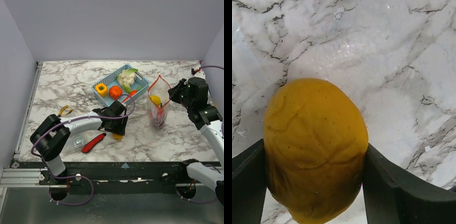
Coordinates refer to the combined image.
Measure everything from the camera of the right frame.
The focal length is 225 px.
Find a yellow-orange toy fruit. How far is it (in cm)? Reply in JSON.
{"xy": [314, 146], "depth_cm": 11.2}
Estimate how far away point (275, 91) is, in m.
0.15
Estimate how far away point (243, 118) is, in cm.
15.1
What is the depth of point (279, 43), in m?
0.14
